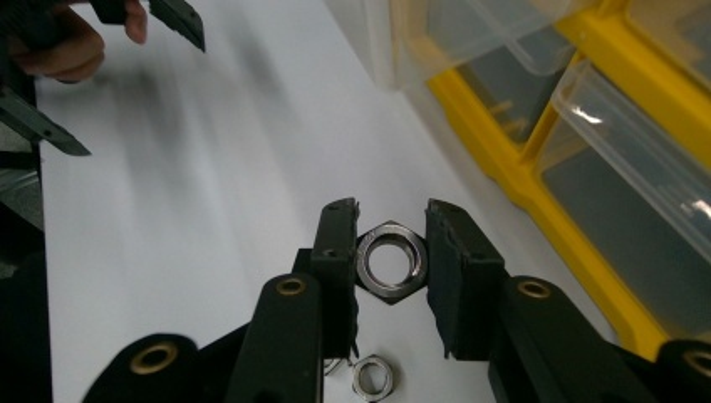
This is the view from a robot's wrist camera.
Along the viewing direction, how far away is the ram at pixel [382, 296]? This photo doesn't show any ram.
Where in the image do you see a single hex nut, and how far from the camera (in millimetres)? [389, 259], 223 mm
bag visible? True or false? False.
